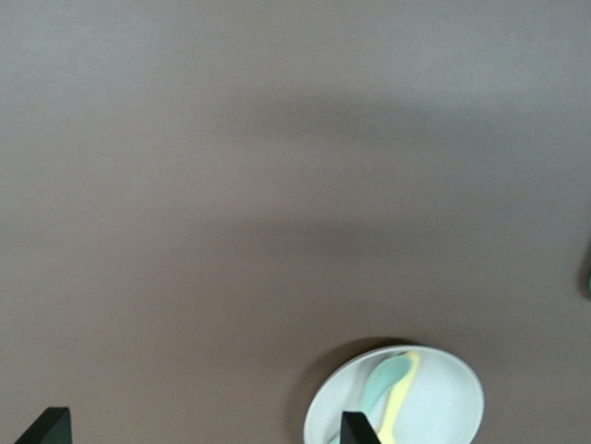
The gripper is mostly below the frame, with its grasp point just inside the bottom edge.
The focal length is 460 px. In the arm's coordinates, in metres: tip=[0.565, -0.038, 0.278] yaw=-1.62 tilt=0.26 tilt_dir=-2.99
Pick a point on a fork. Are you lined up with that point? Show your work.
Fork: pixel (398, 403)
Spot straight below the gripper: (207, 230)
Error right in the picture ≈ 0.200 m
Error up in the picture ≈ -0.200 m
Picture right, in the arm's axes = (cos(yaw), sin(yaw)) = (cos(-1.62), sin(-1.62)) = (-0.049, -0.999)
Picture up, in the arm's axes = (-sin(yaw), cos(yaw)) = (0.999, -0.049)
Move = error right × picture right + error up × picture up = 0.200 × (-0.049, -0.999) + (-0.200) × (0.999, -0.049) = (-0.210, -0.190) m
Goal = tip + move = (0.565, -0.038) + (-0.210, -0.190) = (0.355, -0.228) m
Length of the move = √((-0.210)² + (-0.190)²) = 0.283 m
Lined up (within 0.02 m)? 0.283 ≥ 0.02, so no
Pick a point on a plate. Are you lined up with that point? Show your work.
Plate: pixel (450, 417)
Spot straight below the gripper: (207, 230)
Error right in the picture ≈ 0.265 m
Error up in the picture ≈ -0.227 m
Picture right, in the arm's axes = (cos(yaw), sin(yaw)) = (cos(-1.62), sin(-1.62)) = (-0.049, -0.999)
Picture up, in the arm's axes = (-sin(yaw), cos(yaw)) = (0.999, -0.049)
Move = error right × picture right + error up × picture up = 0.265 × (-0.049, -0.999) + (-0.227) × (0.999, -0.049) = (-0.240, -0.254) m
Goal = tip + move = (0.565, -0.038) + (-0.240, -0.254) = (0.325, -0.292) m
Length of the move = √((-0.240)² + (-0.254)²) = 0.349 m
Lined up (within 0.02 m)? 0.349 ≥ 0.02, so no
